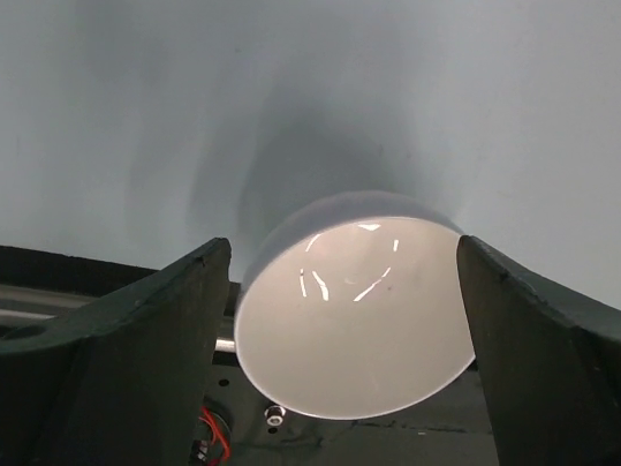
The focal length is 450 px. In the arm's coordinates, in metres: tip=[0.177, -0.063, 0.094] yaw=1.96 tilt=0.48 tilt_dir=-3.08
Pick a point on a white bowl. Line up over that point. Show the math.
White bowl: at (350, 322)
Spot straight below the gripper: (333, 215)
Error right in the picture ~ 0.015 m
Error up in the picture ~ -0.096 m
Picture right, in the arm's axes = (cos(yaw), sin(yaw)) = (cos(1.96), sin(1.96)) = (-0.379, 0.925)
Picture up, in the arm's axes = (-sin(yaw), cos(yaw)) = (-0.925, -0.379)
Move = error right * picture right + error up * picture up = 0.015 * (-0.379, 0.925) + (-0.096) * (-0.925, -0.379) = (0.083, 0.050) m
New position = tip + move = (0.177, -0.063) + (0.083, 0.050) = (0.260, -0.013) m
Length of the move = sqrt(0.083**2 + 0.050**2) = 0.097 m
Already lined up (within 0.02 m)? 0.097 >= 0.02, so no
